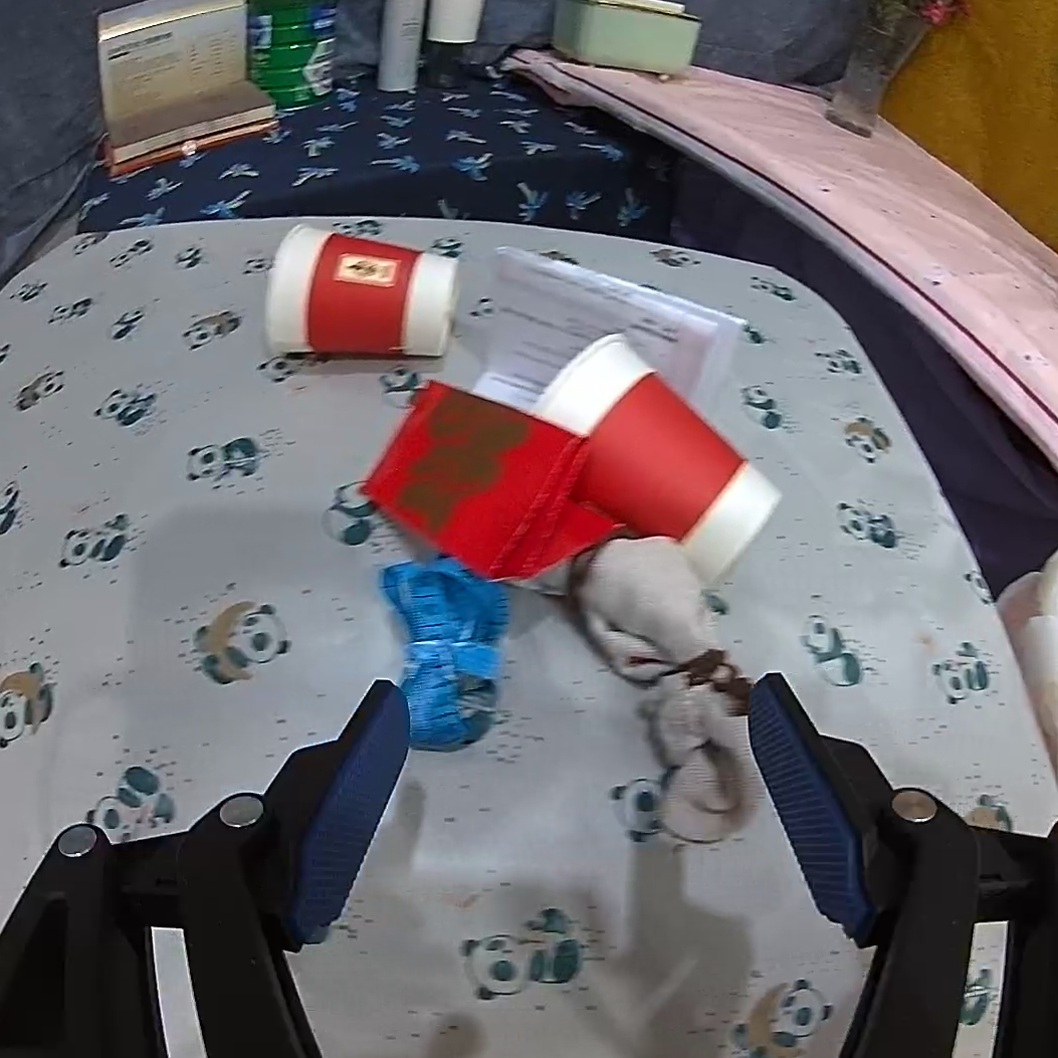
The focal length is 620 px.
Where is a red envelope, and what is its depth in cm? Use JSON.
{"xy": [474, 473], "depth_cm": 20.1}
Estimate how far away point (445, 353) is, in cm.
30.8
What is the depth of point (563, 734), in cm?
19.8
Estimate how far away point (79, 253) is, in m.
0.342
